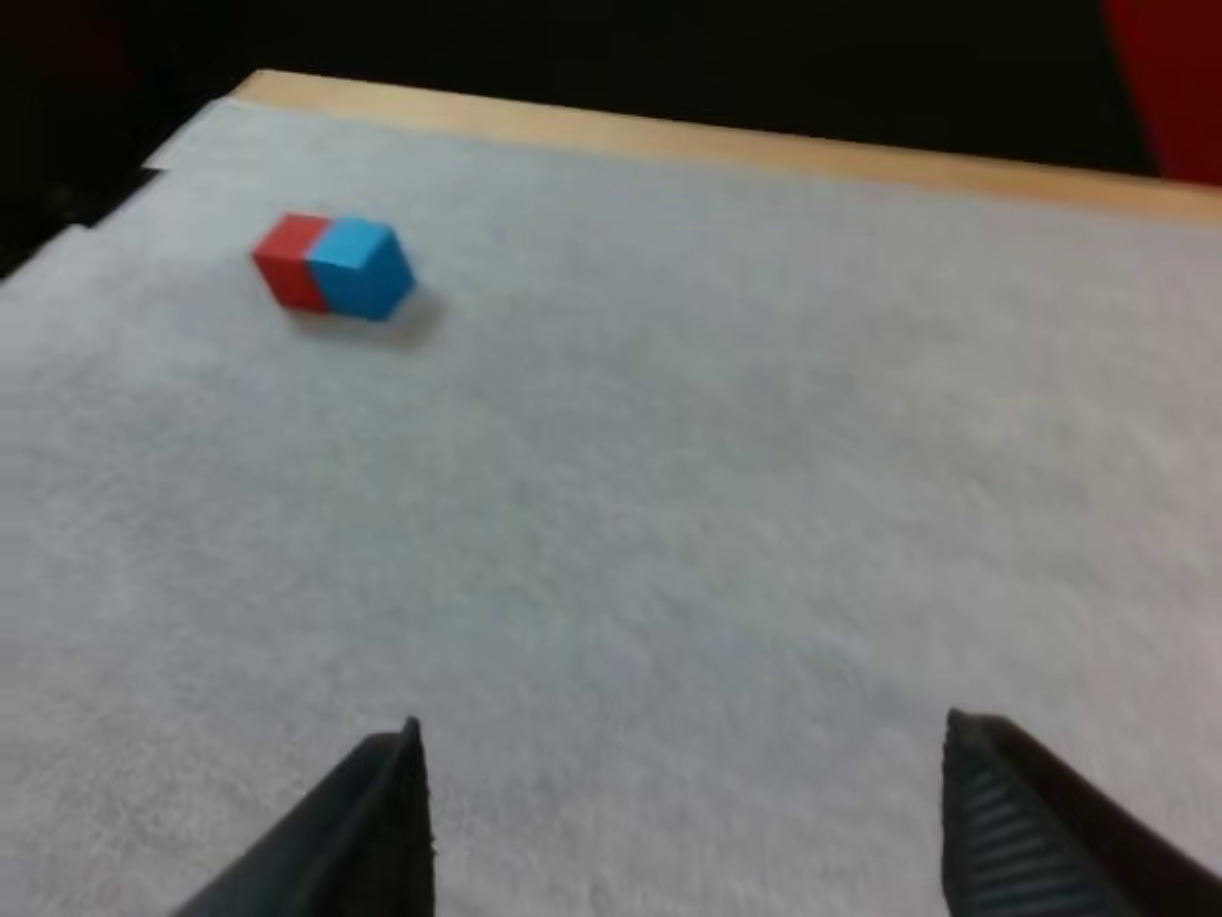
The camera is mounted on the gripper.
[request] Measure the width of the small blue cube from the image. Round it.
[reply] 0.05 m
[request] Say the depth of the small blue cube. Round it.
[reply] 0.65 m
